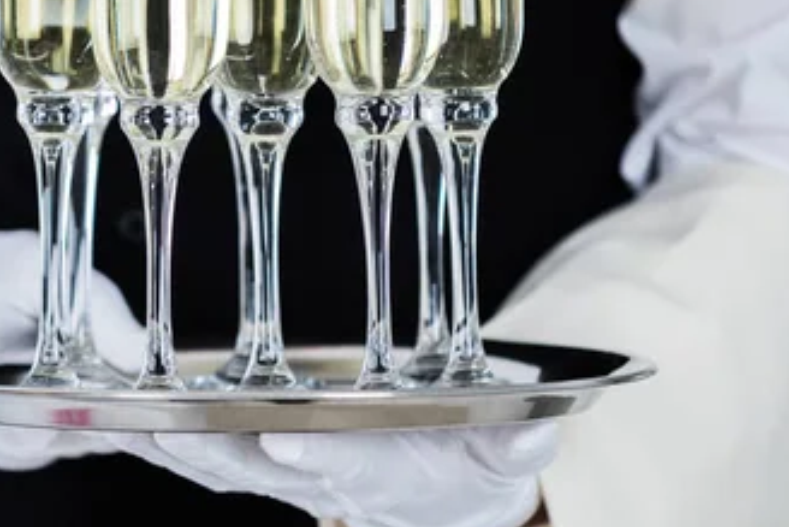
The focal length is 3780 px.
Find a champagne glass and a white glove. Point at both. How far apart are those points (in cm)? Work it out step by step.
Champagne glass: at (475, 56), depth ≈ 141.1 cm
White glove: at (376, 477), depth ≈ 144.6 cm
Gap in the image plane ≈ 16.4 cm
Depth gap = 144.6 − 141.1 = 3.5 cm
Total distance = √(gap in the image plane² + depth gap²) = √(16.4² + 3.5²) = 16.8 cm
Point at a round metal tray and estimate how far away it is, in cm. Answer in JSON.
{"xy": [280, 407], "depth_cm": 137.2}
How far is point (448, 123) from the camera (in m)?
1.43
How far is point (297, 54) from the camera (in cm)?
140.9
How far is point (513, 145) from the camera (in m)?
1.82
